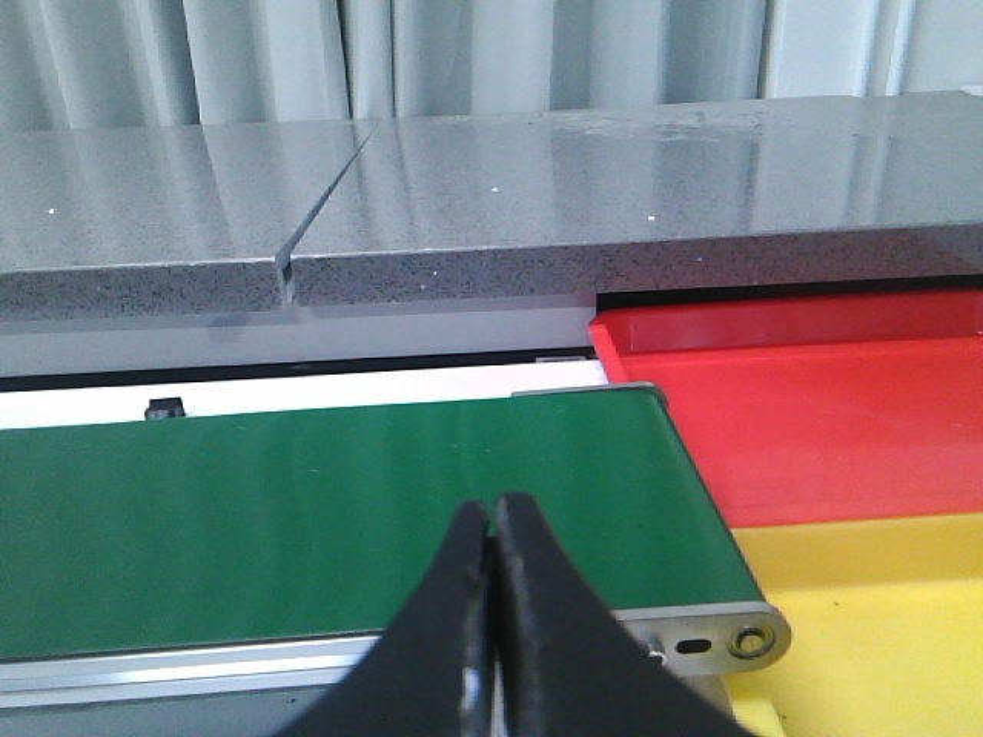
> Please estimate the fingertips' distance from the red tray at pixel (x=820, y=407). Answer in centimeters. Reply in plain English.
I'd put it at 41.6 cm.
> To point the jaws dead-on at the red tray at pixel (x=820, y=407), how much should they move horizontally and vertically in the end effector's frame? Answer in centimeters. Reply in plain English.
The gripper should go 20.9 cm to the right and 13.0 cm down.
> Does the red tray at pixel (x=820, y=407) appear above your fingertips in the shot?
Yes.
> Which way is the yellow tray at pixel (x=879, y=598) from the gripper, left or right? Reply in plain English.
I'd say right.
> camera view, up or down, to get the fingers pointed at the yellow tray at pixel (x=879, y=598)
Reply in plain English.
Down.
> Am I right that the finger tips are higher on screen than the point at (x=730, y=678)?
Yes.
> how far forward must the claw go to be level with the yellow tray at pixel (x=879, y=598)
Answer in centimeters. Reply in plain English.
17.0 cm from the fingertips.
